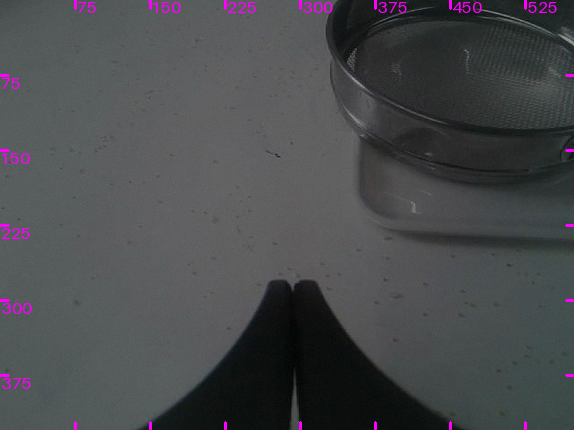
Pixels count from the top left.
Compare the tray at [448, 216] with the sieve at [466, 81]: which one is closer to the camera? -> tray
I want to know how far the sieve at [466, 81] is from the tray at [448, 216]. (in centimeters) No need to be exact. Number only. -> 12
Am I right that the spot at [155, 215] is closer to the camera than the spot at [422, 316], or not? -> no
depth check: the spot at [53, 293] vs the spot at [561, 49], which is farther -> spot at [561, 49]
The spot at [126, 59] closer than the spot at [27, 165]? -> no
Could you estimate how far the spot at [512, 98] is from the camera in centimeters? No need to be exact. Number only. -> 32
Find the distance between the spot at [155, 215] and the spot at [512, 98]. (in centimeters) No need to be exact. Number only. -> 26
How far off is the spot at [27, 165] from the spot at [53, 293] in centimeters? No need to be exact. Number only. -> 12
